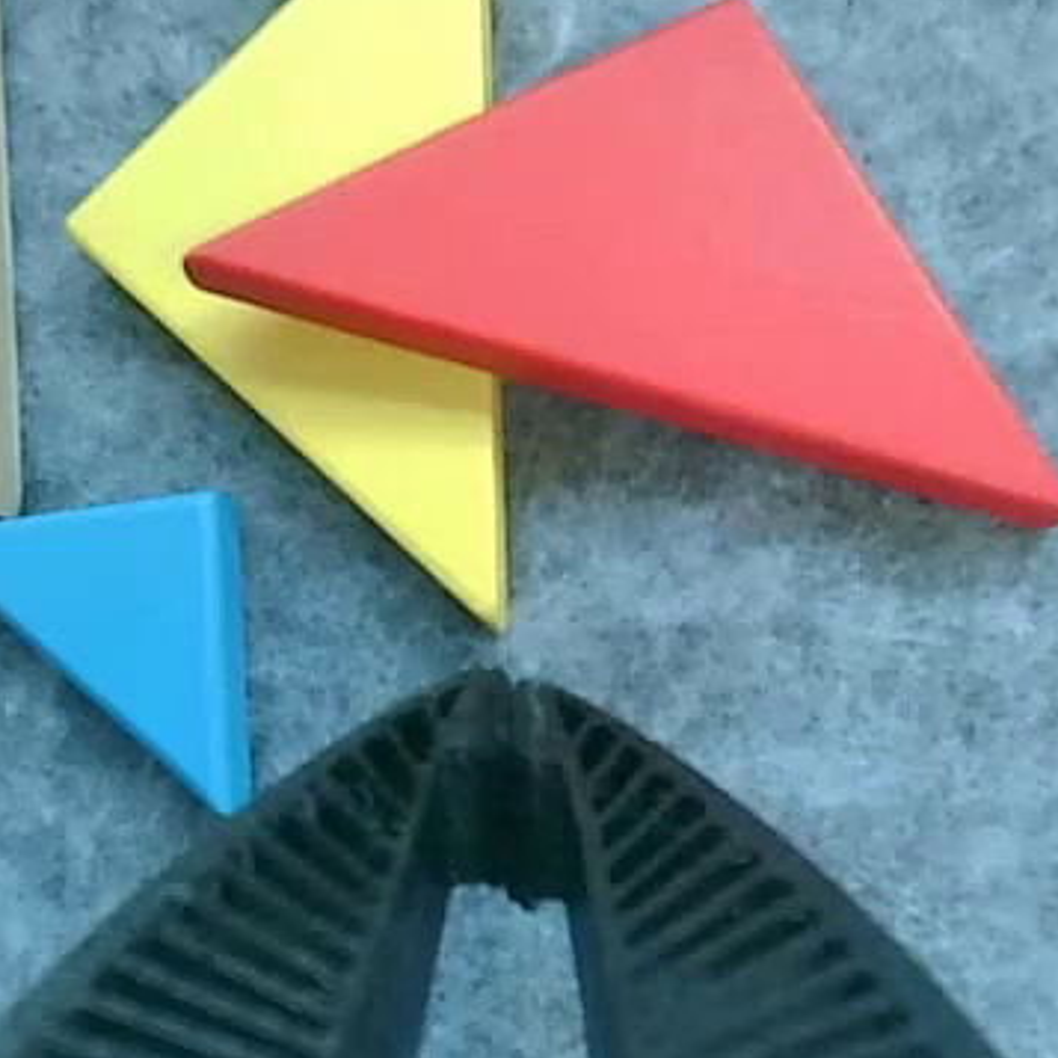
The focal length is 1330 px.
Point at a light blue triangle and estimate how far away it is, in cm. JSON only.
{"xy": [125, 591], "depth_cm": 13.8}
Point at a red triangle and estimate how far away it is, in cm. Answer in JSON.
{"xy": [653, 235], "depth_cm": 13.5}
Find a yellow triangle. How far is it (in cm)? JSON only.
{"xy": [368, 63], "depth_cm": 15.0}
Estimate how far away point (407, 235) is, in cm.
13.3
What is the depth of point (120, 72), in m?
0.162
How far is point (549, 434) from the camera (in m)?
0.148
